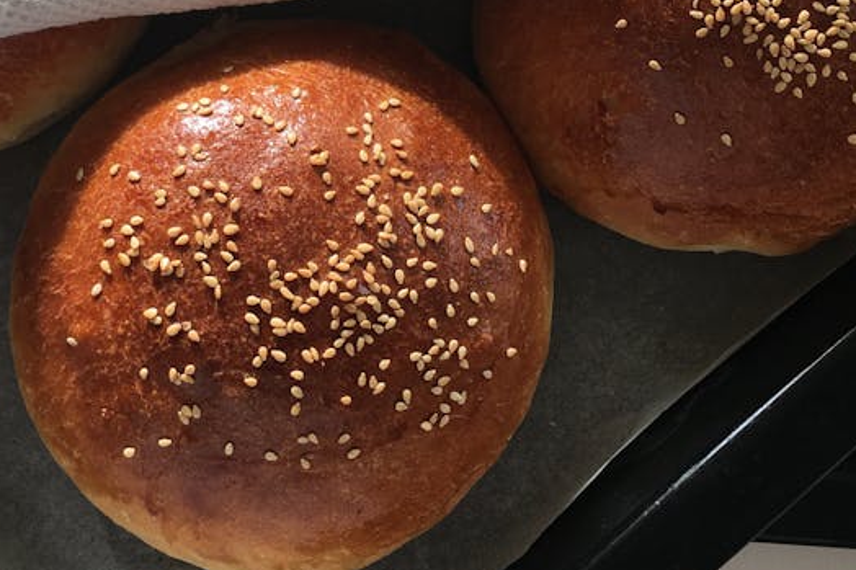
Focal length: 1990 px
gripper aperture needed for the golden brown bun at 281,301?
I'd estimate 4.3 in.

